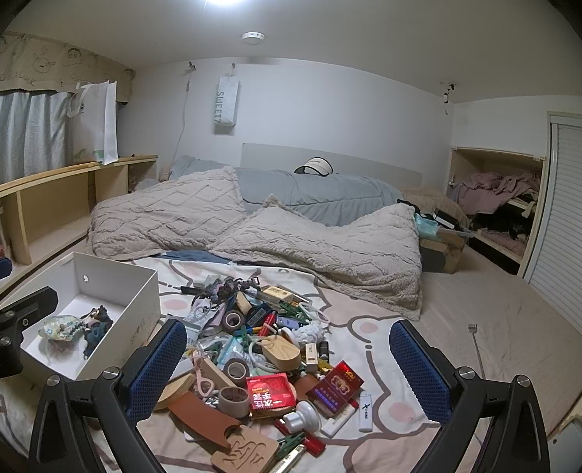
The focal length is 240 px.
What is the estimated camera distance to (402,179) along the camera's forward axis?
4.647ft

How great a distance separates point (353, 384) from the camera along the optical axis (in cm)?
32.1

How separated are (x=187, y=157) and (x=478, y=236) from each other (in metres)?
1.69

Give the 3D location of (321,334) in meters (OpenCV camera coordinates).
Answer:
(0.060, 0.190, 0.442)

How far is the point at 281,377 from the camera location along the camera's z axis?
0.33 metres

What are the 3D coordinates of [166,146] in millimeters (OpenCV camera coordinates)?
(-772, -578, 1295)

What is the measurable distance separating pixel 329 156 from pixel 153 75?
1.27m

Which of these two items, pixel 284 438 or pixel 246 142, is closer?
pixel 284 438

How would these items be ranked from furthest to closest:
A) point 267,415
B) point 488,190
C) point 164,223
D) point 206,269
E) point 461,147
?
point 461,147, point 488,190, point 164,223, point 206,269, point 267,415

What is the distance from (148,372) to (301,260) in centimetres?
63.1

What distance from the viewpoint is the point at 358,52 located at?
37.86 inches

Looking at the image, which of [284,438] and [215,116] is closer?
[284,438]

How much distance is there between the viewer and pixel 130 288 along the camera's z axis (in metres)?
0.44

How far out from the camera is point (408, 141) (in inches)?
52.39

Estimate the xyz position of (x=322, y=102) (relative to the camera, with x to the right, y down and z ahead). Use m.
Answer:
(0.183, -0.786, 1.249)

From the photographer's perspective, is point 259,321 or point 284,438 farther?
point 259,321

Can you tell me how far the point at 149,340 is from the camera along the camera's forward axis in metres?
0.38

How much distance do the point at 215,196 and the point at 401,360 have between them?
946mm

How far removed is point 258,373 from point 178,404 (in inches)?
5.50

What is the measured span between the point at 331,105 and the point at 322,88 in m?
0.12

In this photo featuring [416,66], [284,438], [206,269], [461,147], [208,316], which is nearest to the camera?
[284,438]

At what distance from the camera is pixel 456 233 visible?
0.79 metres

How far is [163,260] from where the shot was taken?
2.214ft
